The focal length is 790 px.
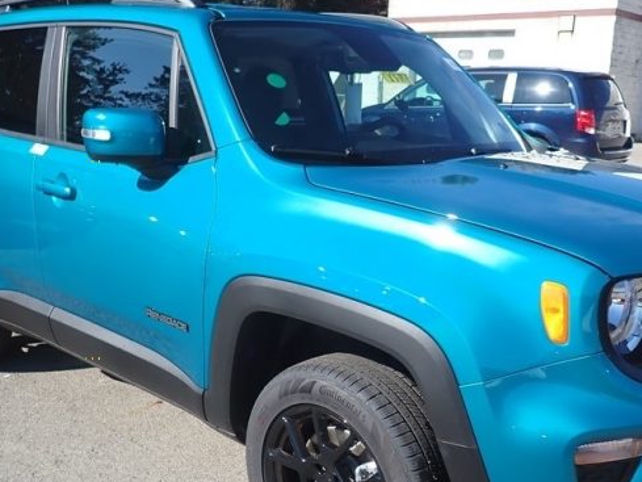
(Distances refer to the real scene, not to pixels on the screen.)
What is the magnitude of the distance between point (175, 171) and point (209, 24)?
0.60 metres

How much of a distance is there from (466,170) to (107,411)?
224 centimetres

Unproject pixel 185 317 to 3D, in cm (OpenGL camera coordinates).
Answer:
(-50, -28, -292)

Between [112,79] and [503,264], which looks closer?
[503,264]

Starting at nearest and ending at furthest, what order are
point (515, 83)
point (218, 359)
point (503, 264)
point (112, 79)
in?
point (503, 264) < point (218, 359) < point (112, 79) < point (515, 83)

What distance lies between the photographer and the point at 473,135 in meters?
3.53

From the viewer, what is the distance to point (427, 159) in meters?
3.14

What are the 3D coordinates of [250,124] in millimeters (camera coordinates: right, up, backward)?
(-252, 417, -2885)

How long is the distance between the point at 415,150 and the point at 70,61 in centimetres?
161

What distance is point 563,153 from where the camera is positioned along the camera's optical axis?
12.4 feet

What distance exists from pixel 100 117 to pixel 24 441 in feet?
5.60

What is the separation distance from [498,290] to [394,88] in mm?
1781

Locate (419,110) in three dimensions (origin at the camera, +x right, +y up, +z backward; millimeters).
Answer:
(443, 580, -3578)

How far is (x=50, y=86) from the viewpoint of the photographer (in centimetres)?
368

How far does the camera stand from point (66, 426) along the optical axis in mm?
3841

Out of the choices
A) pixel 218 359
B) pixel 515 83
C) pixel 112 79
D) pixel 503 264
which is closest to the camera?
pixel 503 264

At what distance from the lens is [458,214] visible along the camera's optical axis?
7.55 ft

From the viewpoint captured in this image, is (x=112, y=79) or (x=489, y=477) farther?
(x=112, y=79)

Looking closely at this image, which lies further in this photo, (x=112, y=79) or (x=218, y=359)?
(x=112, y=79)

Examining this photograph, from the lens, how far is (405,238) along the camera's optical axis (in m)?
2.27

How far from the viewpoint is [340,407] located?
7.93ft

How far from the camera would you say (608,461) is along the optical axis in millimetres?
2032

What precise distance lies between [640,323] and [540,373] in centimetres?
37
